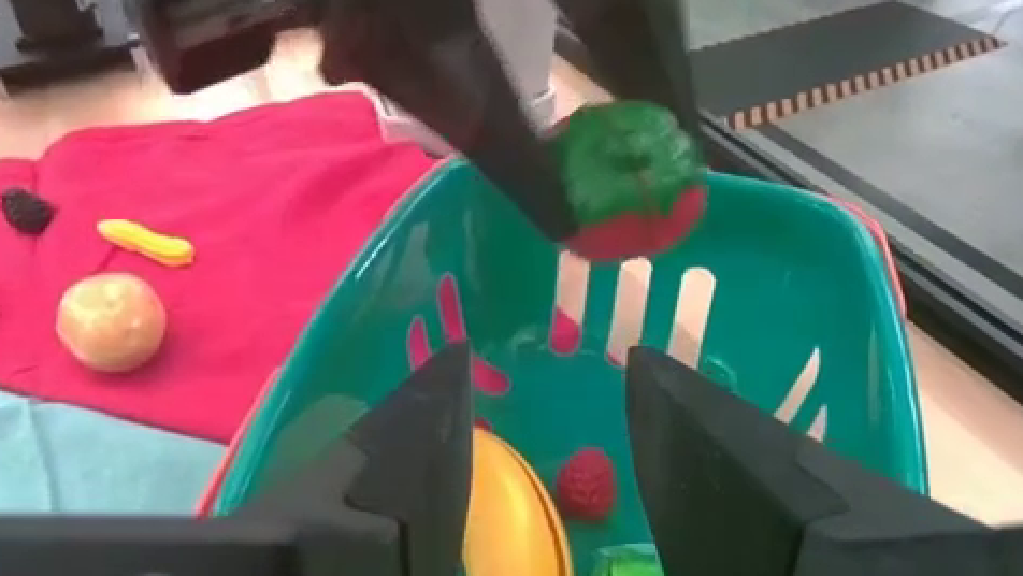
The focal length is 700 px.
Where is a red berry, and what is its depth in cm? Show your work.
Position in the image: (585, 482)
Edges: (586, 448), (586, 519)
Size in the image = 519 - 448 = 71 px
Real size ≈ 2.7 cm
Distance = focal length * real size / size in the image = 700 * 2.7 / 71 = 26.6 cm
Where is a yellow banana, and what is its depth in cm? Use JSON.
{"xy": [519, 570], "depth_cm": 21.6}
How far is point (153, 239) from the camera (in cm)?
37.6
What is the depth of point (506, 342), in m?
0.318
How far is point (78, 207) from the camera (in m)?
0.411
